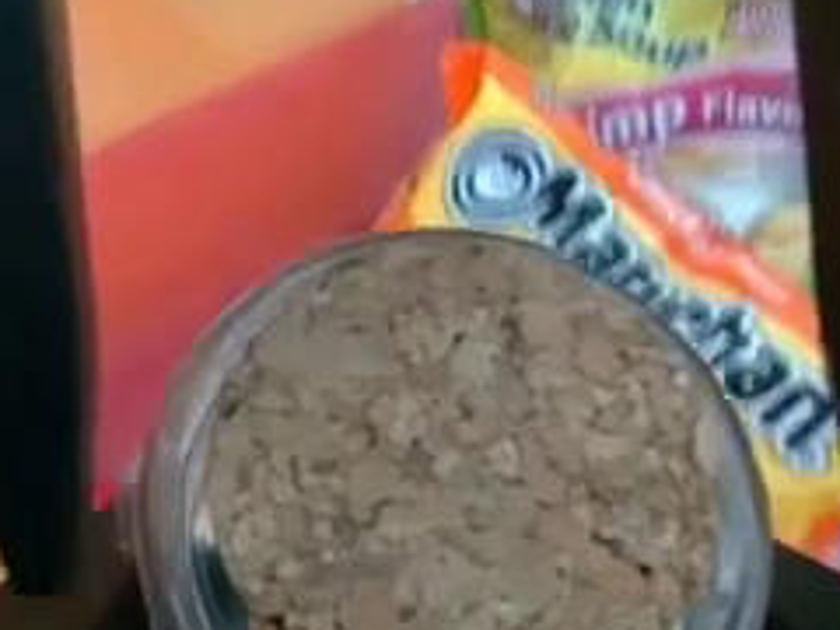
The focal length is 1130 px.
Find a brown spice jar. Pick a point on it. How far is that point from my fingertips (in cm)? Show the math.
Where the fingertips would meet: pixel (392, 524), depth ≈ 10.9 cm
Brown spice jar: pixel (460, 481), depth ≈ 6.3 cm
Ahead = object depth - fingertip depth = 6.3 - 10.9 = -4.6 cm
Right of the fingertips ≈ -0.1 cm
Down from the fingertips ≈ -1.0 cm
Straight-line distance = √(ahead² + right² + down²) = √((-4.6)² + (-0.1)² + (-1.0)²) = 4.7 cm
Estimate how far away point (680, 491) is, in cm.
6.4
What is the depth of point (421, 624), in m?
0.060
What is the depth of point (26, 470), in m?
0.065
